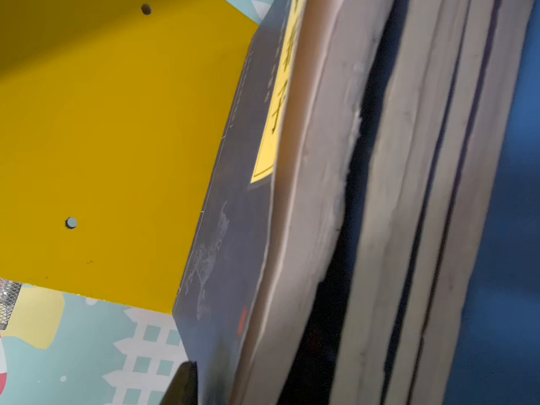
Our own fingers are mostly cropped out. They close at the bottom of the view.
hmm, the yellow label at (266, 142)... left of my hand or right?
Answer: Right.
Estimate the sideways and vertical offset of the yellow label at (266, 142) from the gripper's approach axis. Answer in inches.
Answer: Right 0.5 in, up 2.5 in.
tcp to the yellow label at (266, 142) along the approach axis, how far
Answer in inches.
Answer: 2.0 in.
